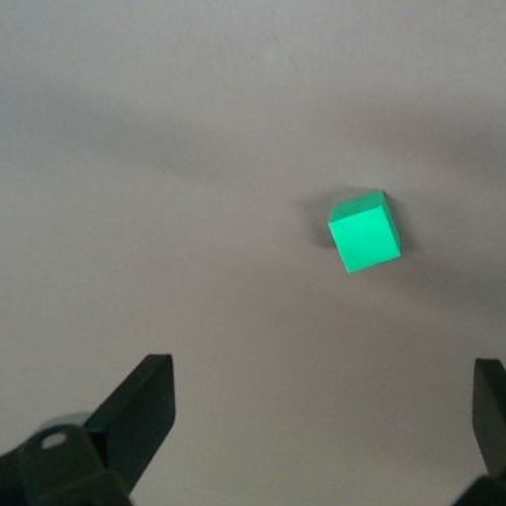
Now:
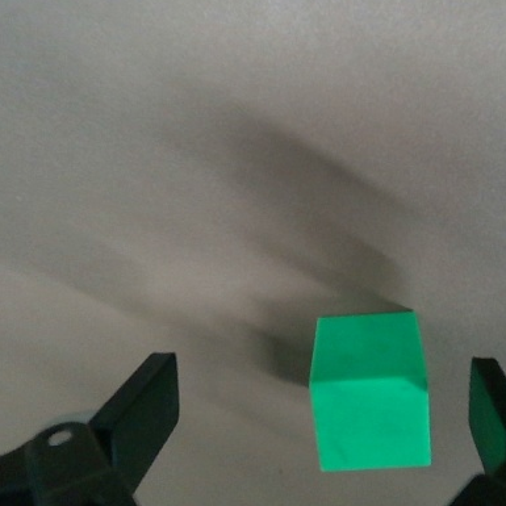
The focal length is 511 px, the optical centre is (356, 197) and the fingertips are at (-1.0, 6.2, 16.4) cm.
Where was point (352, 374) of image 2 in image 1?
[348, 214]
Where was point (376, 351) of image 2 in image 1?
[358, 208]
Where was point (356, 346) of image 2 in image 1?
[350, 205]
